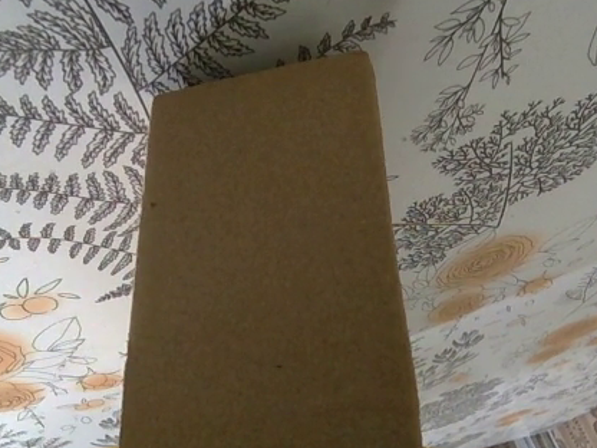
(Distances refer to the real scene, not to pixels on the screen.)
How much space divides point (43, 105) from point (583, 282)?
0.862 ft

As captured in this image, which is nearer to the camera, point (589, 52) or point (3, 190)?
point (3, 190)

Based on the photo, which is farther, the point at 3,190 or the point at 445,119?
the point at 445,119

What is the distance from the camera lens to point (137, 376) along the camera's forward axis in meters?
0.077

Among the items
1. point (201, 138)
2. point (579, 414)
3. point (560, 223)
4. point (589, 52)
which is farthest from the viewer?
point (579, 414)

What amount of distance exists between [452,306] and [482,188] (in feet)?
0.313

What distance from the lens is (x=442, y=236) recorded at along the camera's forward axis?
0.196 metres

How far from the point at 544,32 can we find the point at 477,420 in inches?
20.23

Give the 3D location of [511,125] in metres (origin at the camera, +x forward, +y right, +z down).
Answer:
(0.154, 0.056, -0.026)

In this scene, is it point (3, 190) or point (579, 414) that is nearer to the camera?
point (3, 190)

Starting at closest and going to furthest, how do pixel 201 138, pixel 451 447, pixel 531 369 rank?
1. pixel 201 138
2. pixel 531 369
3. pixel 451 447

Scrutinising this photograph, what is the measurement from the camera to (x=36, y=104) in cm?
10.3

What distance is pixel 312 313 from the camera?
0.078 metres

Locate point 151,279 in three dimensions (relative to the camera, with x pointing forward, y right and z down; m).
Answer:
(0.083, -0.022, 0.008)

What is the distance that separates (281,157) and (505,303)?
21.9cm

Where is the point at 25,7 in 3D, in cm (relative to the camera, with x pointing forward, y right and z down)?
(8.8, -4.4, -3.4)

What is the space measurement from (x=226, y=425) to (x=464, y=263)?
0.168 metres

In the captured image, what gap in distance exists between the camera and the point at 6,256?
13.6 cm

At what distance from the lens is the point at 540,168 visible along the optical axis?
6.99 inches

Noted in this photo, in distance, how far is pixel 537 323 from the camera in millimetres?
322

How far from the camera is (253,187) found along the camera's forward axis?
88mm

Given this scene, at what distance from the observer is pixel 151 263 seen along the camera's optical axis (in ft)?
0.277

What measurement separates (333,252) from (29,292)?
0.109 m
